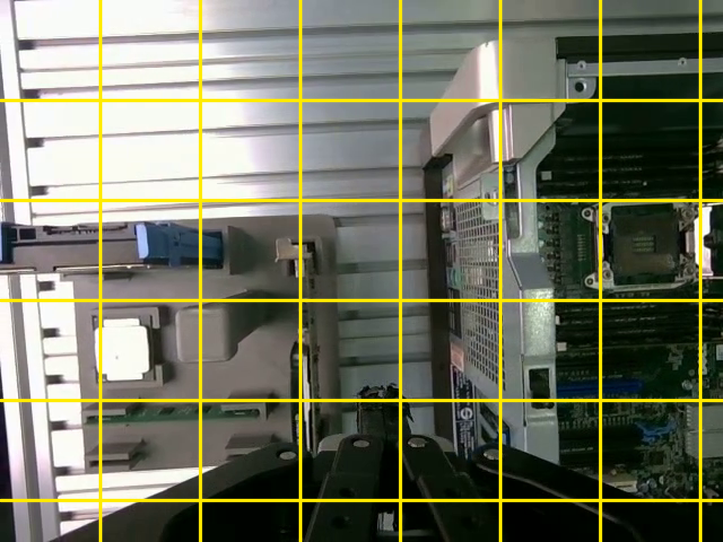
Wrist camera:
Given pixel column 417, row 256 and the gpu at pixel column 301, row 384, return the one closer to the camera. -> The gpu at pixel column 301, row 384
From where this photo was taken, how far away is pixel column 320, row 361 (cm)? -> 37.5 cm
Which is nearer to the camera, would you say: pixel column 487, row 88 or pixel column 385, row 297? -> Pixel column 487, row 88
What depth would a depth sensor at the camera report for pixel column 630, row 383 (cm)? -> 36.8 cm
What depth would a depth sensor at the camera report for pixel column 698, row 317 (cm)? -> 36.7 cm
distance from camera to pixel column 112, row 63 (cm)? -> 36.9 cm
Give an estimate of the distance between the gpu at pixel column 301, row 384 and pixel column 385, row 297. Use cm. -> 11.6 cm
